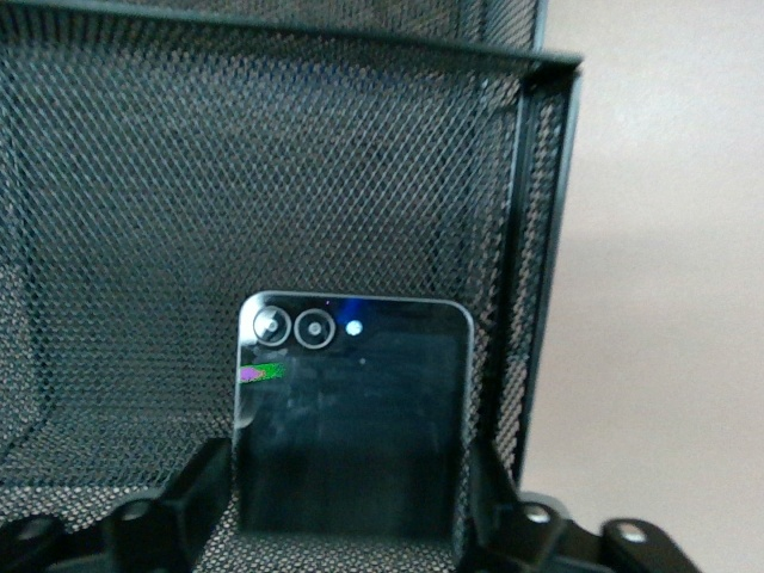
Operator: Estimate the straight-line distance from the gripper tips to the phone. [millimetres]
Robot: 39 millimeters
